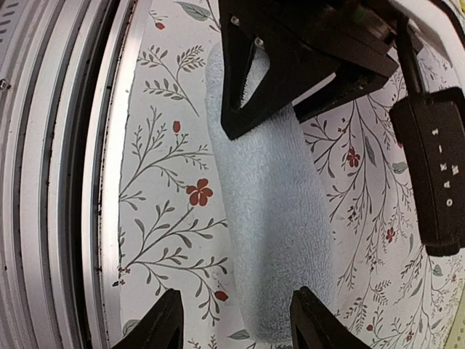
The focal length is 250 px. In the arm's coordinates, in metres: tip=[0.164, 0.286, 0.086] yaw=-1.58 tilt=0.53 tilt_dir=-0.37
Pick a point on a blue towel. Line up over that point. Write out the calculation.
Blue towel: at (275, 218)
Going straight down, the gripper lands at: (214, 252)
Error right in the picture ~ 0.023 m
Error up in the picture ~ 0.031 m
Picture right, in the arm's axes = (cos(yaw), sin(yaw)) = (cos(-1.58), sin(-1.58)) = (-0.009, -1.000)
Picture up, in the arm's axes = (-sin(yaw), cos(yaw)) = (1.000, -0.009)
Move = error right * picture right + error up * picture up = 0.023 * (-0.009, -1.000) + 0.031 * (1.000, -0.009) = (0.031, -0.023) m
New position = tip + move = (0.164, 0.286) + (0.031, -0.023) = (0.195, 0.263) m
Distance to move = sqrt(0.031**2 + (-0.023)**2) = 0.039 m
Already lined up (within 0.02 m)? 0.039 >= 0.02, so no
